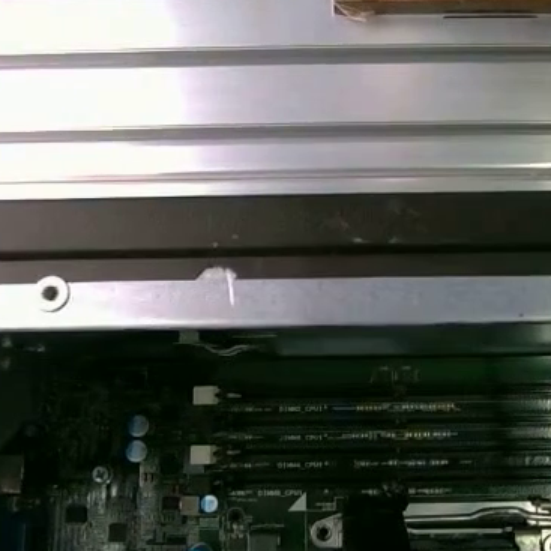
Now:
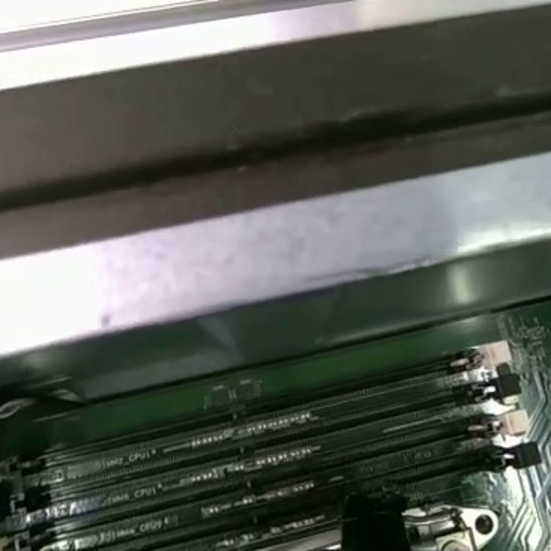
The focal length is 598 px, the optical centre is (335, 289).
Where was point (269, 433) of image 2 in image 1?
[419, 413]
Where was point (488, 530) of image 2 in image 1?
out of view
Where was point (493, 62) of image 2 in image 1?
out of view
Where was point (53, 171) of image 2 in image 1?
[505, 238]
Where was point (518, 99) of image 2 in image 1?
out of view
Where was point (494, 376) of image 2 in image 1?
out of view
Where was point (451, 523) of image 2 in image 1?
out of view
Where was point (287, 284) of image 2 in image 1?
out of view
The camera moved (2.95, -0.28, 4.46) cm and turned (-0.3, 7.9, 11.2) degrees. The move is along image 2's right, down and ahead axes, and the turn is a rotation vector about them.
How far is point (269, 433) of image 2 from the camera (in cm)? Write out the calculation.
In image 1: (419, 413)
Lens distortion: small
With the camera's turn undone = (419, 413) rotated by (0.3, -7.9, -11.2) degrees = (358, 398)
Shift in x = 358 - 269 = 89 px
Pixels from centre = 358 - 335 = 23 px
Depth = (focal length × move right - pixels from centre × move ahead) / shift = (598 × 2.95 - 23 × 4.46) / 89 = (1764.1 - 102.58) / 89 = 1661.52 / 89 = 18.7 cm
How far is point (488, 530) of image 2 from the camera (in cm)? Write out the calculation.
In image 1: out of view, so can't triangulate
Depth ≈ 18.5 cm
